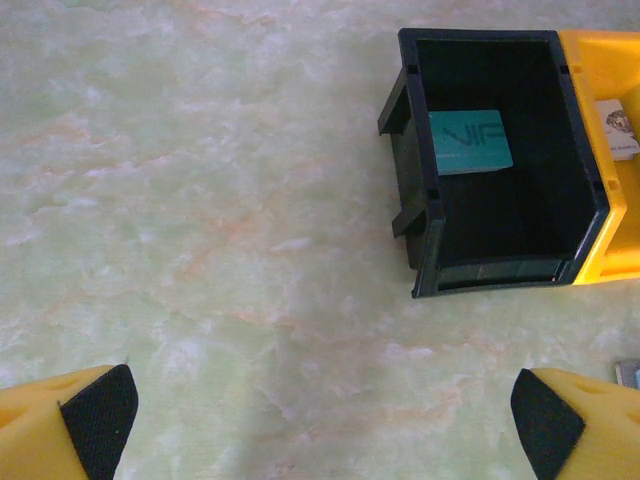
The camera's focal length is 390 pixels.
**Question:** Do you know how far the fingertips are from the teal card (cm)? Just the number.
**Answer:** 28.8

**Question:** Is the black bin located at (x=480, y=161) less than 13 centimetres away from the gripper tips or not? Write 1 for yes and 0 for no.
**Answer:** 0

